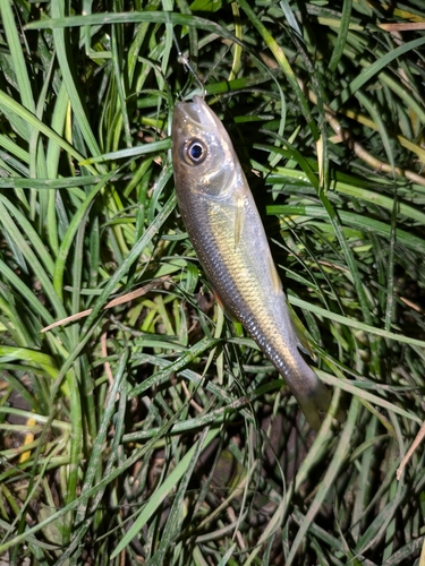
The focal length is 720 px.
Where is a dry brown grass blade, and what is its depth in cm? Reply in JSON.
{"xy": [109, 303], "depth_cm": 27.4}
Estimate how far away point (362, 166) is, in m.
0.28
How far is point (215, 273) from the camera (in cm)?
24.9
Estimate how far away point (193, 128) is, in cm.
23.3
